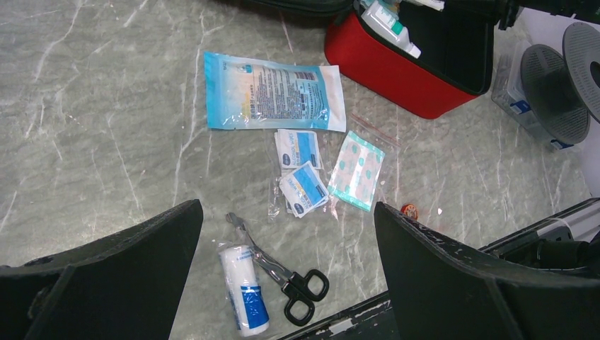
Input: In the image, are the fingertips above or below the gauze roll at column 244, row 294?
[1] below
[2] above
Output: [2]
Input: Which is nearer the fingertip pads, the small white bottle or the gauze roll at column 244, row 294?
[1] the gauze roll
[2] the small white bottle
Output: [1]
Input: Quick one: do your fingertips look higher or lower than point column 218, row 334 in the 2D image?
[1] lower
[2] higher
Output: [2]
